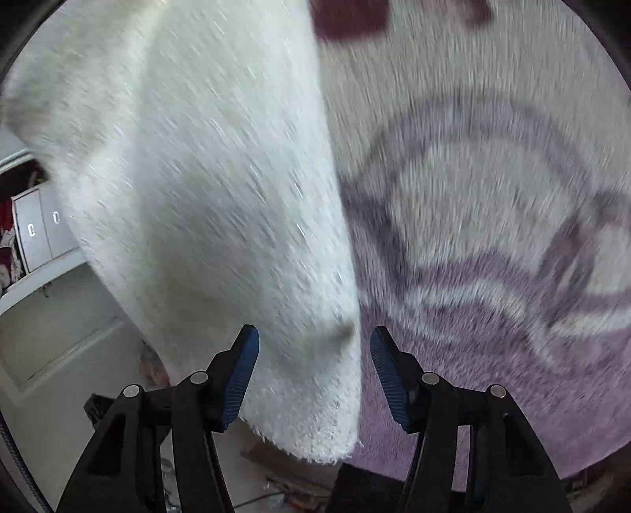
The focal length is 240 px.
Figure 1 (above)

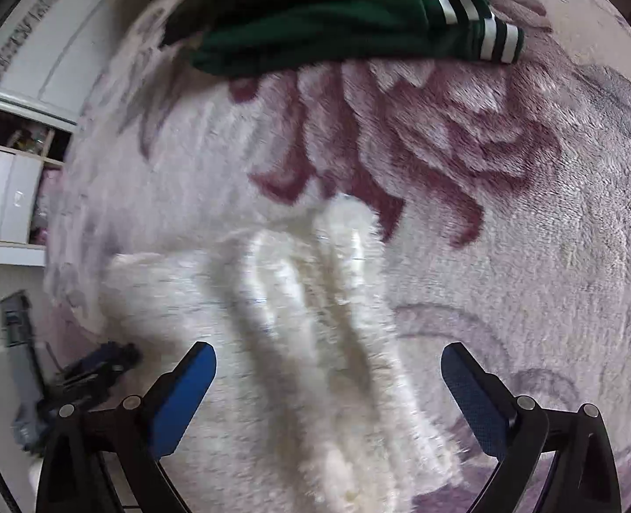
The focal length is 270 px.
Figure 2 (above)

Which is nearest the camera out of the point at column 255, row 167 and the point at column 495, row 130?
Of the point at column 255, row 167 and the point at column 495, row 130, the shallower in depth is the point at column 495, row 130.

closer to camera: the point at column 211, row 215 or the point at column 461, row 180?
Measured from the camera, the closer of the point at column 211, row 215 and the point at column 461, row 180 is the point at column 461, row 180.

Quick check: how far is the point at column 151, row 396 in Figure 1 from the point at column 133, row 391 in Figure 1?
The actual distance between the point at column 151, row 396 in Figure 1 and the point at column 133, row 391 in Figure 1 is close to 0.3 in.

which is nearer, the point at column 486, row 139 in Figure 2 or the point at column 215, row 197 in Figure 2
Comparing the point at column 486, row 139 in Figure 2 with the point at column 215, row 197 in Figure 2, the nearer to the camera is the point at column 486, row 139 in Figure 2.

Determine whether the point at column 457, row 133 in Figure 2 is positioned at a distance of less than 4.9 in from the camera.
no

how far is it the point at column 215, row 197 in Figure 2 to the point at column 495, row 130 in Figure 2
From the point at column 215, row 197 in Figure 2 to the point at column 495, row 130 in Figure 2 it is 12.6 in.

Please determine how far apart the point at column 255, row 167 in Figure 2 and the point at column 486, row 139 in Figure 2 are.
The real-world distance between the point at column 255, row 167 in Figure 2 and the point at column 486, row 139 in Figure 2 is approximately 9.8 in.

